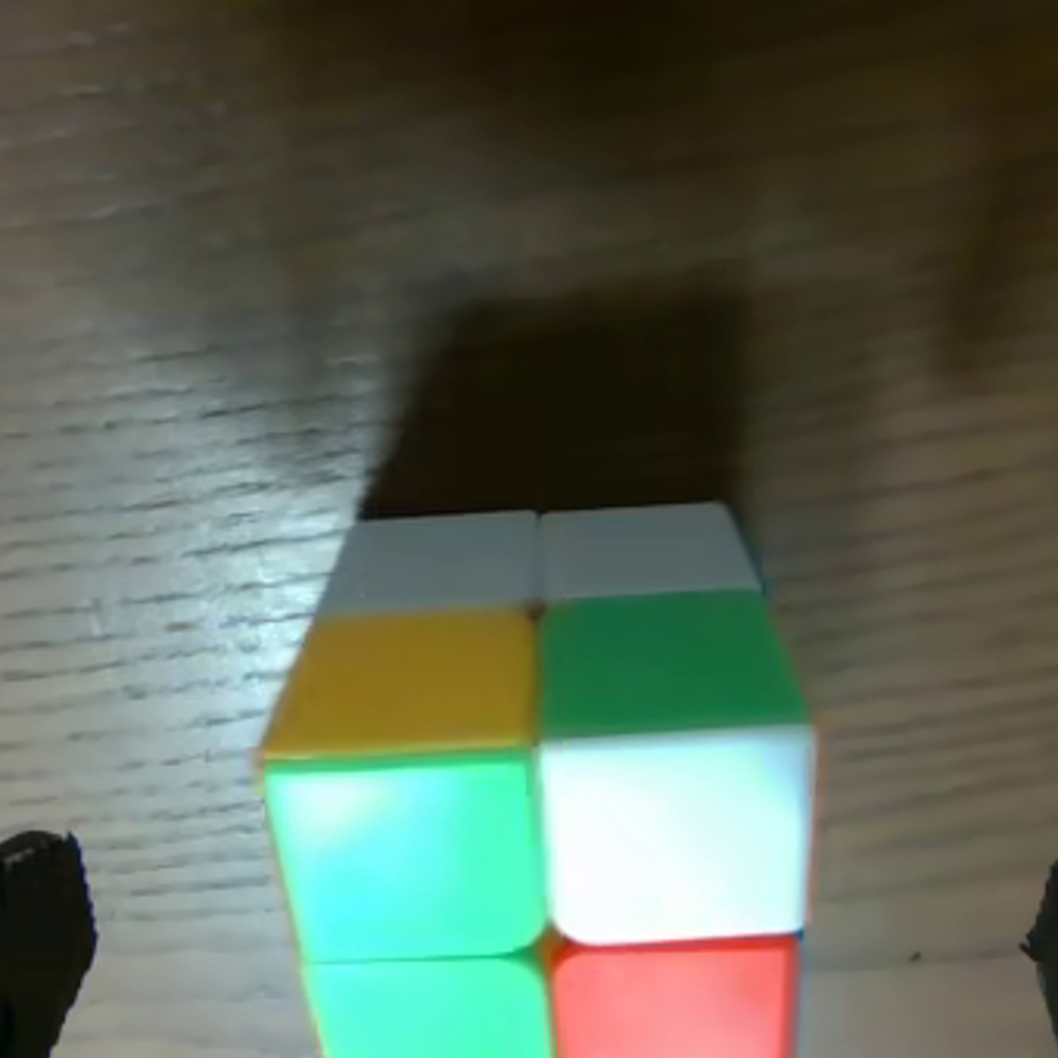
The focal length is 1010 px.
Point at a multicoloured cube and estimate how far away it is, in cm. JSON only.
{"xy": [539, 757], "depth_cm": 8.9}
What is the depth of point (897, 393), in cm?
12.5
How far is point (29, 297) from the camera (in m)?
0.12
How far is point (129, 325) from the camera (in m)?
0.12
